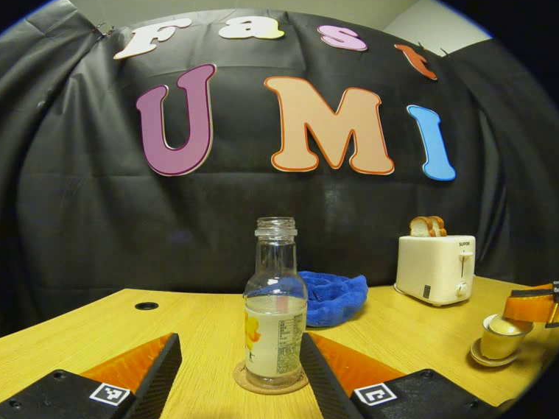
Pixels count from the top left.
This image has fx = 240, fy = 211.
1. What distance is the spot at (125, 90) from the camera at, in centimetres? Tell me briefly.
The depth of the spot at (125, 90) is 52.1 centimetres.
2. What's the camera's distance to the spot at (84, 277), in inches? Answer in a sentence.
Measured from the camera, the spot at (84, 277) is 17.4 inches away.
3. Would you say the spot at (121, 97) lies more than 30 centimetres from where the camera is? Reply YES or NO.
YES
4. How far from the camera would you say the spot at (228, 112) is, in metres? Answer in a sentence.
The estimated depth of the spot at (228, 112) from the camera is 0.535 metres.
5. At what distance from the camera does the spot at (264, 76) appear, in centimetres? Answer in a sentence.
The distance between the lens and the spot at (264, 76) is 56.2 centimetres.
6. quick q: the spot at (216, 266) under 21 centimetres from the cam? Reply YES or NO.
NO
